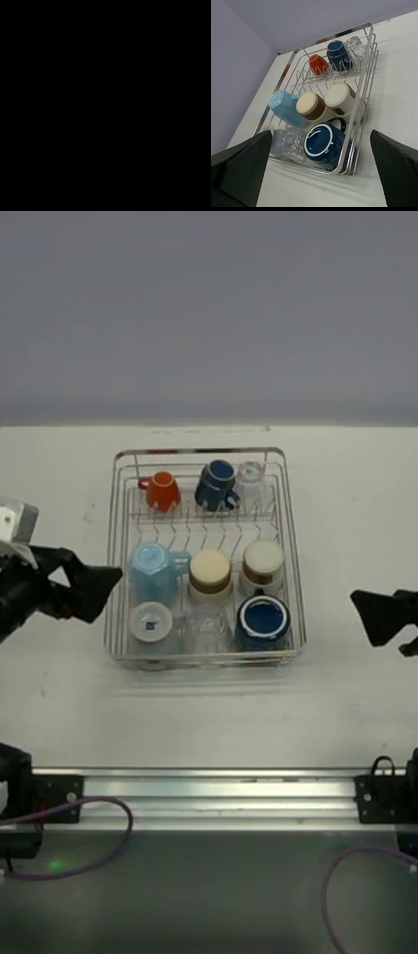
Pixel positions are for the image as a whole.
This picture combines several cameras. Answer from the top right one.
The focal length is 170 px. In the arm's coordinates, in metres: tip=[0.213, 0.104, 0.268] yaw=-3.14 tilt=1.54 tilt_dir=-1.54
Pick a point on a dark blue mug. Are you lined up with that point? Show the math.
Dark blue mug: pixel (323, 143)
Spot straight below the gripper: (400, 183)
Offset right in the image ≈ -0.098 m
Offset up in the image ≈ 0.065 m
Image right, in the arm's axes = (cos(yaw), sin(yaw)) = (cos(-3.14), sin(-3.14)) = (-1.000, -0.002)
Image up, in the arm's axes = (-sin(yaw), cos(yaw)) = (0.002, -1.000)
Move = offset right * image right + offset up * image up = -0.098 * (-1.000, -0.002) + 0.065 * (0.002, -1.000) = (0.098, -0.065) m
Goal = tip + move = (0.213, 0.104) + (0.098, -0.065) = (0.311, 0.039) m
Length of the move = sqrt(0.098^2 + (-0.065)^2) = 0.118 m
Lined up (within 0.02 m)? 0.118 >= 0.02, so no
